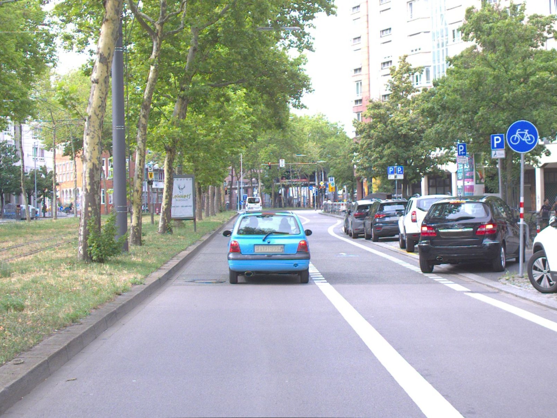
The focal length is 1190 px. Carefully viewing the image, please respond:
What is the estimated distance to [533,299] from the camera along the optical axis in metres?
18.9

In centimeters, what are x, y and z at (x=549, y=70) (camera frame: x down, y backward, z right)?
(-412, -3580, 809)

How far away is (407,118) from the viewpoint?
68092 millimetres

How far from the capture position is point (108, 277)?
68.5ft

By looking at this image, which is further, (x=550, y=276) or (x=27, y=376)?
(x=550, y=276)

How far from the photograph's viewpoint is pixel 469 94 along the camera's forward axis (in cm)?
3618

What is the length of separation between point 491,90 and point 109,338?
2480 centimetres

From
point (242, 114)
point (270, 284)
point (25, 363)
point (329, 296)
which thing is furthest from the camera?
point (242, 114)

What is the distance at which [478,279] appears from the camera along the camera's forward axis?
23.5 m

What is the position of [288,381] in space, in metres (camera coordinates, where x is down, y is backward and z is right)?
(1.44, -10.02, 0.08)

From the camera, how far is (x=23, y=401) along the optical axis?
29.0ft

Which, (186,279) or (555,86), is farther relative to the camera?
(555,86)

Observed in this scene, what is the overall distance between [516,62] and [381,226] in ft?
32.0

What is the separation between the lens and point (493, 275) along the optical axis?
2395 centimetres

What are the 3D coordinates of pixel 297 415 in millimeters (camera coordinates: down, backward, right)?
(1447, -8437, 131)

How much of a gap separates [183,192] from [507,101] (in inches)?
575

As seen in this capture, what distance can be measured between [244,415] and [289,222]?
540 inches

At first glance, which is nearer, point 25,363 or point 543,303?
point 25,363

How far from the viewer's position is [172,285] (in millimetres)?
22249

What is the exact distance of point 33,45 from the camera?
70.1m

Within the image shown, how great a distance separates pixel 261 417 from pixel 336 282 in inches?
575

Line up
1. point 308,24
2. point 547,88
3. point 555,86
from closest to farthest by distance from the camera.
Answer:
point 547,88
point 555,86
point 308,24

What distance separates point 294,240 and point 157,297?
12.1 ft
